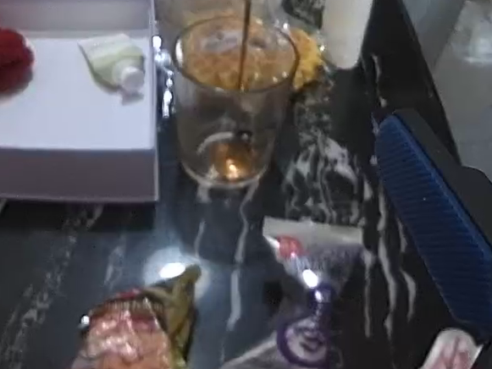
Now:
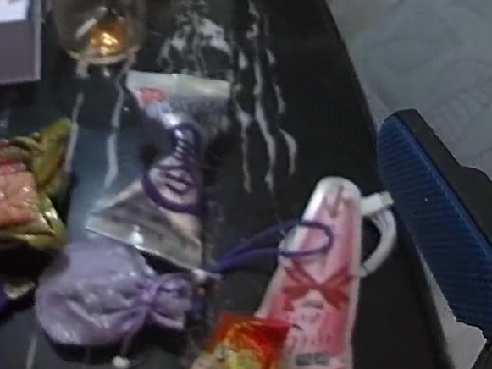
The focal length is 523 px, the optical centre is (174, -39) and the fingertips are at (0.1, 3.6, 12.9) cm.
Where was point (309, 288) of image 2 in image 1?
out of view
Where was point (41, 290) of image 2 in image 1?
out of view
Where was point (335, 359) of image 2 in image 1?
out of view
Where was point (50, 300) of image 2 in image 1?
out of view
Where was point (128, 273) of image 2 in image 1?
out of view
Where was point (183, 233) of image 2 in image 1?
out of view
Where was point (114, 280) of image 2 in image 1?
out of view
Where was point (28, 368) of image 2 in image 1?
out of view
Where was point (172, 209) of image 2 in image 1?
[302, 365]
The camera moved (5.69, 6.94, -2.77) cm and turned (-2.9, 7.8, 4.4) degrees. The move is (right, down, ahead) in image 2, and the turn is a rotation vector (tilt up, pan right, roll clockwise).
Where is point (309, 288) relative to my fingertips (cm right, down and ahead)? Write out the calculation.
Same point in image 1: out of view, so can't triangulate
Depth: about 22.8 cm
Right of the camera: about 7.0 cm
Down from the camera: about 17.1 cm
Offset = (right, down, depth) - fingertips = (7.0, 17.1, 22.8) - (0.1, 3.6, 12.9) = (6.9, 13.5, 9.9) cm
Is that point where the fingertips would close? no
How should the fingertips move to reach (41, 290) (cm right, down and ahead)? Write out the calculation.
Same point in image 1: out of view, so can't triangulate
Depth: about 22.2 cm
Right of the camera: about -6.8 cm
Down from the camera: about 16.8 cm
Offset = (right, down, depth) - fingertips = (-6.8, 16.8, 22.2) - (0.1, 3.6, 12.9) = (-6.9, 13.2, 9.3) cm
Is that point where the fingertips would close? no
